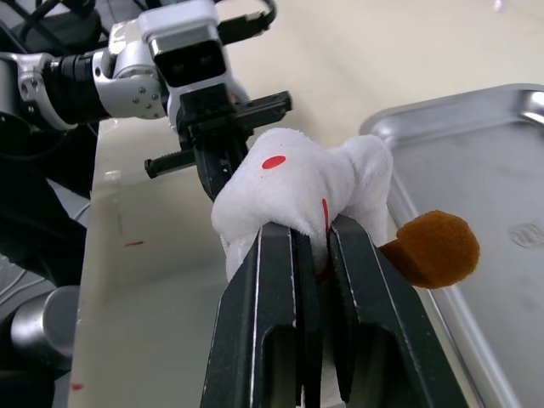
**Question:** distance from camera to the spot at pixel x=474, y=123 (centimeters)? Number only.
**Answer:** 31.9

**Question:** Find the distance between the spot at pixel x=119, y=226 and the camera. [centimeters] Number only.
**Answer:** 30.1

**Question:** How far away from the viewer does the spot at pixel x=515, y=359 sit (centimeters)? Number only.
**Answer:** 19.4

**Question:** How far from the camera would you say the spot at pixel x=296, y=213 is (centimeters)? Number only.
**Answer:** 8.1

